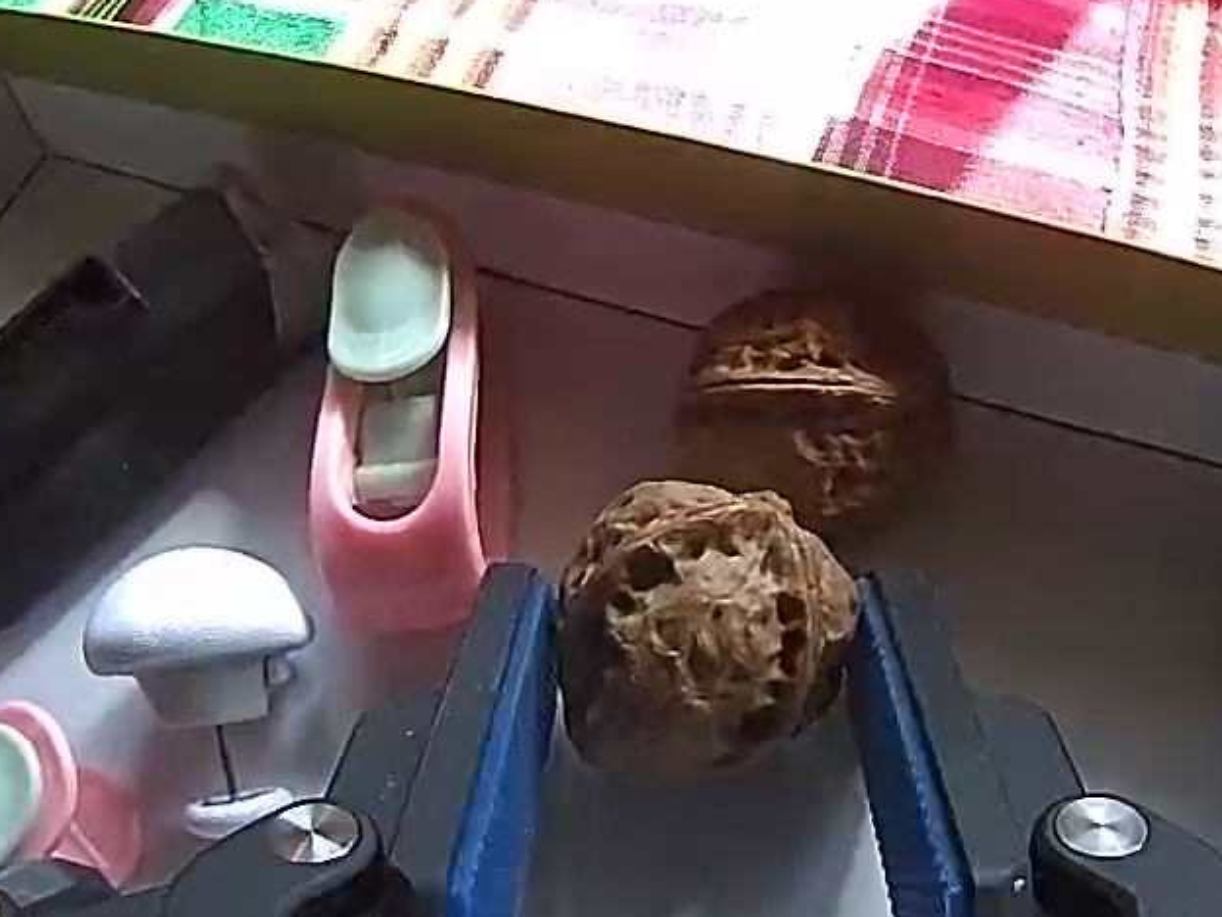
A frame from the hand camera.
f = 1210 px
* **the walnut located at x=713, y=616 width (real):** 27 mm.
